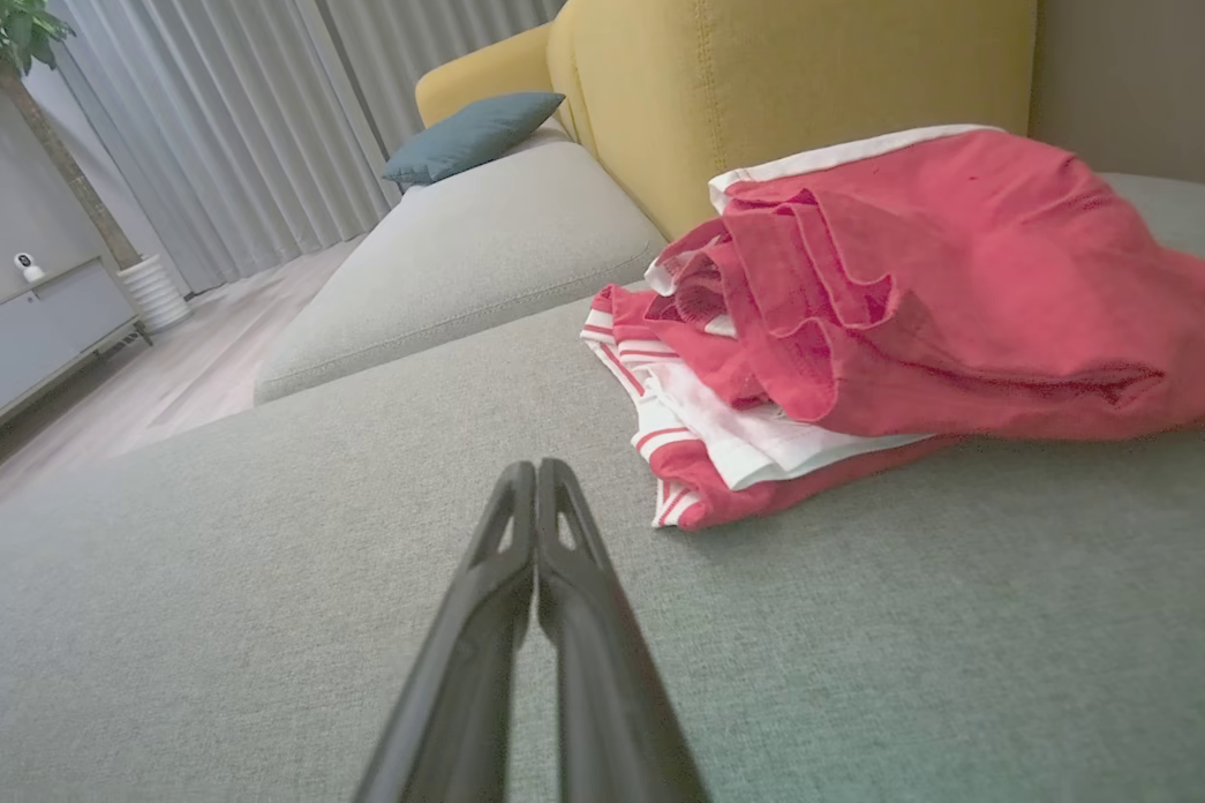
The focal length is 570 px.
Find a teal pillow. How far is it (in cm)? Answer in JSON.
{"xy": [496, 124], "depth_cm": 162.8}
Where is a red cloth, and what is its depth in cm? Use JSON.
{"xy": [951, 291], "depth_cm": 18.8}
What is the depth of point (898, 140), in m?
0.254
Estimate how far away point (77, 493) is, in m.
0.467
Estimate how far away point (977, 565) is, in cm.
16.9
